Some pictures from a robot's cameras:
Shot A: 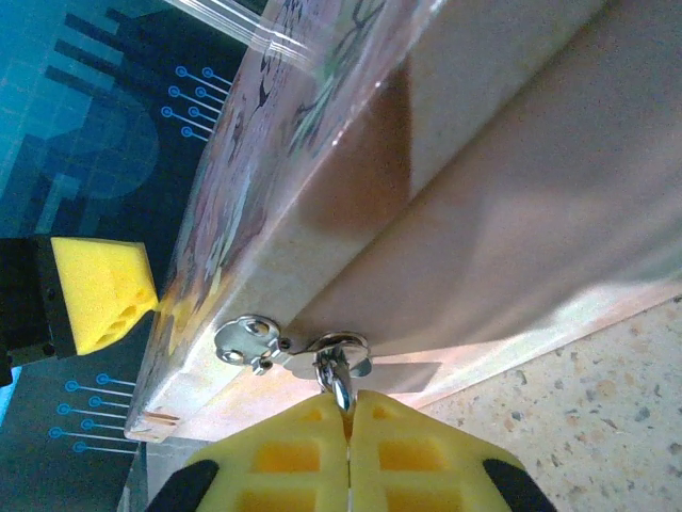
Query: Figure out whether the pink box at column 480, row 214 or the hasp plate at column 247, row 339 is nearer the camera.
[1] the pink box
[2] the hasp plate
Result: 1
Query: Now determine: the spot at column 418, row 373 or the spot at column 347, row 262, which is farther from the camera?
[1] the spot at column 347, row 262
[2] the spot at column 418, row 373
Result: 2
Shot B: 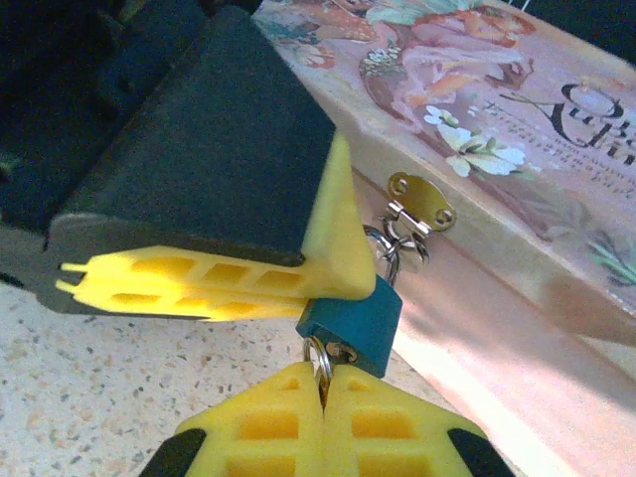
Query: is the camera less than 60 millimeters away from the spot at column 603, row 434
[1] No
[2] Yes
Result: 1
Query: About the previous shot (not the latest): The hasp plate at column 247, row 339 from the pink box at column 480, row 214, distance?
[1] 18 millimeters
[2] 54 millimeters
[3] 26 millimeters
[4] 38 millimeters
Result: 2
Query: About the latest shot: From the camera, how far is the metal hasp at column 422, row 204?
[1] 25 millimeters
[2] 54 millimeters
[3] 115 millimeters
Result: 3
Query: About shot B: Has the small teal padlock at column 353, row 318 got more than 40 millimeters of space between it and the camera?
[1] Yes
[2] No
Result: 1
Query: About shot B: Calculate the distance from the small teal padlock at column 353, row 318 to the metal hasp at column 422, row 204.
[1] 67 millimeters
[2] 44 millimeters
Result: 2
